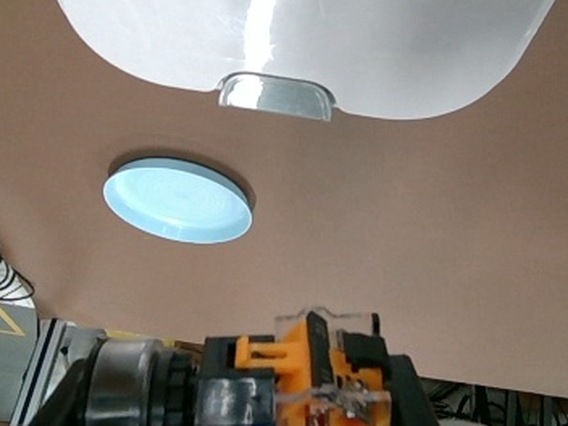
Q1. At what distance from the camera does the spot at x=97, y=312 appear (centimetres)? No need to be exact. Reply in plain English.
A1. 125 cm from the camera.

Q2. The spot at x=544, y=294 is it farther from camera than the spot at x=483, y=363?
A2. no

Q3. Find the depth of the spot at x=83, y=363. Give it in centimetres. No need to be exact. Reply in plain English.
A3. That's 15 cm.

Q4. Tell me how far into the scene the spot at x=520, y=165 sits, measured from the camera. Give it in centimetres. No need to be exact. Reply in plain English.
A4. The spot at x=520, y=165 sits about 63 cm away.

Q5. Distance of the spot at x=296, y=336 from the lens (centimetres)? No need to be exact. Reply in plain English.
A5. Roughly 15 cm.

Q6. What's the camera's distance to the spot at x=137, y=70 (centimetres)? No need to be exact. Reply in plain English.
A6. Depth: 34 cm.

